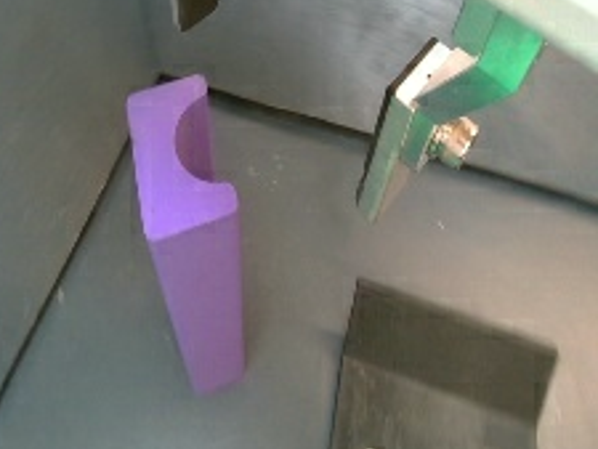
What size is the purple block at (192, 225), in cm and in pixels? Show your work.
Actual size ≈ 15.2 cm
Opposite edges: (156, 88), (234, 378)
Apparent size = √((234 − 156)² + (378 − 88)²) = 300 px
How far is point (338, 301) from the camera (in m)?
0.298
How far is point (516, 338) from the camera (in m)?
0.248
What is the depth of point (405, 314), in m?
0.261
